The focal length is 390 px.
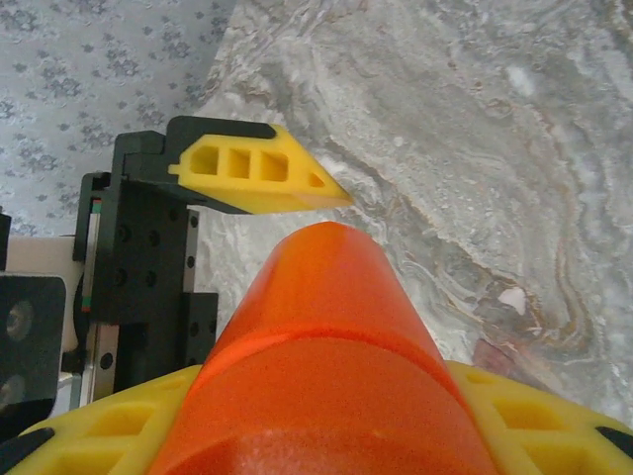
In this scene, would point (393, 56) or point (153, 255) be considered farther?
point (393, 56)

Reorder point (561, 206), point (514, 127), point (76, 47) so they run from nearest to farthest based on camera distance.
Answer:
point (561, 206), point (514, 127), point (76, 47)

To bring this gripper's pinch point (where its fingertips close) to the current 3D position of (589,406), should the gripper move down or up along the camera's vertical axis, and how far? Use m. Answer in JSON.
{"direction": "down", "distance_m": 0.084}

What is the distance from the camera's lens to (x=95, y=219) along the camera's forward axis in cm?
14.4

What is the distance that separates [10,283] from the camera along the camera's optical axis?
90mm

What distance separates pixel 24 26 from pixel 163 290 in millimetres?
515

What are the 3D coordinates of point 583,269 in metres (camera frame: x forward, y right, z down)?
(0.280, 0.194, 0.023)

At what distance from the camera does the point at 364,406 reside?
0.163 feet

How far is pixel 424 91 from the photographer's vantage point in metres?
0.37

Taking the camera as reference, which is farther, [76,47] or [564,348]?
[76,47]

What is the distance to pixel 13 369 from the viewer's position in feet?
0.30

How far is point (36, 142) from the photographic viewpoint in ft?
1.78

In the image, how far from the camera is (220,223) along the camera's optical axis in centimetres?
54.0

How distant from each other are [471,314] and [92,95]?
0.58 meters

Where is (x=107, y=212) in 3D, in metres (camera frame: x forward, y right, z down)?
(0.139, -0.076, -0.009)

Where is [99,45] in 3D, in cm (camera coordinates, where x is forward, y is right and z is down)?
(53.4, -30.5, -27.0)

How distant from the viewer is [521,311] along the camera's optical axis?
302 millimetres

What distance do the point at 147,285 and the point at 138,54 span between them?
1.793ft

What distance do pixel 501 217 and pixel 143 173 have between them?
10.98 inches

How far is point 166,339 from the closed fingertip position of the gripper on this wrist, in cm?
9.8

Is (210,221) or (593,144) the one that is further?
(210,221)

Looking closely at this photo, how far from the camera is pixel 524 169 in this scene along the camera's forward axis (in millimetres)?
310

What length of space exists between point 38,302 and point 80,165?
594mm

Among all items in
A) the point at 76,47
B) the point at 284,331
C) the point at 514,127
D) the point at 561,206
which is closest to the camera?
the point at 284,331

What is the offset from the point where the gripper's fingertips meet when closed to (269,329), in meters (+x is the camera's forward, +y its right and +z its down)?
(-0.029, -0.009, -0.020)

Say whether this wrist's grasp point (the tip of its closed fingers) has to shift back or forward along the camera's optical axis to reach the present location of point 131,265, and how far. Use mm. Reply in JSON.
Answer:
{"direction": "forward", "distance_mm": 52}

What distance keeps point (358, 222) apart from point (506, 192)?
0.470 feet
